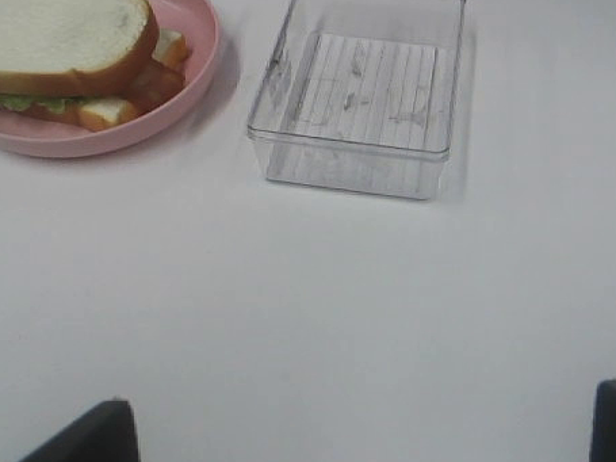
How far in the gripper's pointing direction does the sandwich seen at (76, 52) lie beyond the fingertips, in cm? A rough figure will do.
Looks like 39 centimetres.
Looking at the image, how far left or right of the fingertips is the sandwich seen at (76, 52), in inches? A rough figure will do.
Approximately 7 inches to the left.
